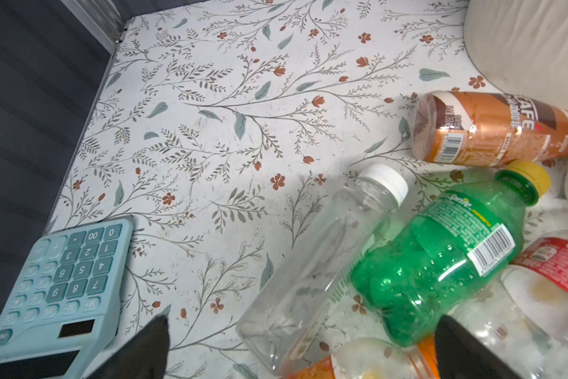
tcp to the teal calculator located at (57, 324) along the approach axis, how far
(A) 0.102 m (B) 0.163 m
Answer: A
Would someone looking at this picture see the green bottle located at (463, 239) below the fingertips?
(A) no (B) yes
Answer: A
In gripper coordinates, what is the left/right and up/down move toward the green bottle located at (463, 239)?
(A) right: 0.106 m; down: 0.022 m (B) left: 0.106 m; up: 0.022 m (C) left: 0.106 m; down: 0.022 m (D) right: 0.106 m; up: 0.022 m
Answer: A
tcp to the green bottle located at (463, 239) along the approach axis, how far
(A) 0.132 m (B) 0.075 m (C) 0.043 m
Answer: B
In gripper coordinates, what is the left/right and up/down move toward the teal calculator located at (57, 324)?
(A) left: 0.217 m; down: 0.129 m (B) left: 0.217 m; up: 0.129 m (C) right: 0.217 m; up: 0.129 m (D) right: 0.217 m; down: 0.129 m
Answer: A
